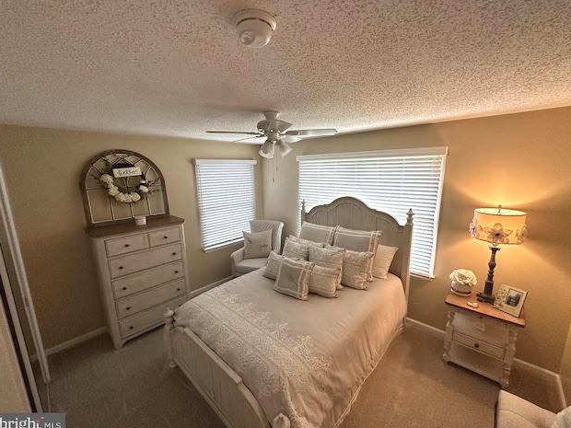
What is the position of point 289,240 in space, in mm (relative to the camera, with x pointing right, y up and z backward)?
(54, -333, -2857)

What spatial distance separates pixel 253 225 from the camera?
398cm

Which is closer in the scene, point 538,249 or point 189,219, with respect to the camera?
point 538,249

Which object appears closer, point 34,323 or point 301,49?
point 301,49

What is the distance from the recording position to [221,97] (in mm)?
1509

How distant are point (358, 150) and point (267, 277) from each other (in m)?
1.98

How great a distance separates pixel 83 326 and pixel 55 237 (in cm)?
109

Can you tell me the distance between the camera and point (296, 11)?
28.0 inches

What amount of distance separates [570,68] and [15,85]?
283 cm

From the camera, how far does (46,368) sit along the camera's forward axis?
2.12 meters

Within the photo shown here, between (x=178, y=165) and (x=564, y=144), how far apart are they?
160 inches

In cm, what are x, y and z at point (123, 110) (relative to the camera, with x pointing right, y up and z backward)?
(-123, 78, -177)

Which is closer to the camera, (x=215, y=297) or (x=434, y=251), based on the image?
(x=215, y=297)

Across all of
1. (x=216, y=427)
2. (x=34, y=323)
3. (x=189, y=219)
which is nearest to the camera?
(x=216, y=427)

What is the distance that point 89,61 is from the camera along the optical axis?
1.00m

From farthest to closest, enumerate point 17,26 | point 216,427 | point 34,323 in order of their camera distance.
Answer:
point 34,323, point 216,427, point 17,26

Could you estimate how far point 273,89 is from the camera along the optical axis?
4.57 ft

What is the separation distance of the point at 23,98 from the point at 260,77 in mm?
1507

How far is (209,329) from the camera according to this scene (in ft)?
5.92

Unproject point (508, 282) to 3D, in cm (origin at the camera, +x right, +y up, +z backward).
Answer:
(214, -65, -217)

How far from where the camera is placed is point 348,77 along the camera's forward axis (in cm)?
123

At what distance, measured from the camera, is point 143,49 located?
916 millimetres

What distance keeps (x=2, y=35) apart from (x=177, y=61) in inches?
21.0
